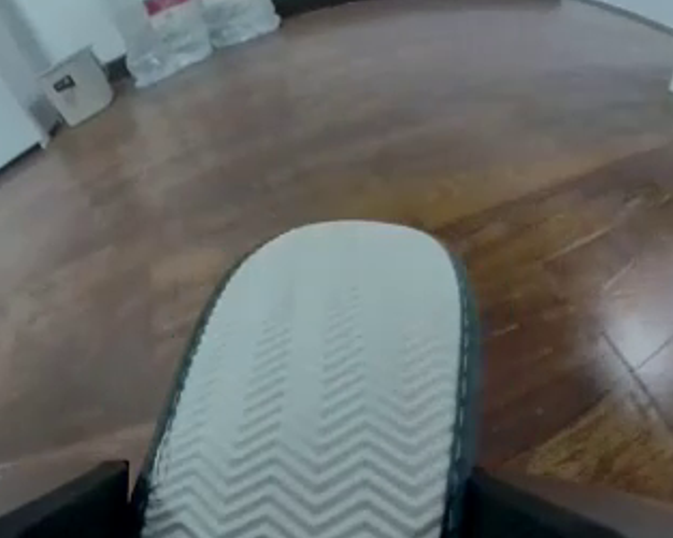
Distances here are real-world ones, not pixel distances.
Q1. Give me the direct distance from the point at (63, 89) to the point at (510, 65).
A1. roughly 117.0 cm

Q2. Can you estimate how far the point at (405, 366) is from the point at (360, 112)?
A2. roughly 44.4 cm

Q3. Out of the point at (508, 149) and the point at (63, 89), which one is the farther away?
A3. the point at (63, 89)

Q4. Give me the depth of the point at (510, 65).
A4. roughly 55.6 cm

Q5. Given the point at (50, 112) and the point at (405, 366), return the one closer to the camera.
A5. the point at (405, 366)

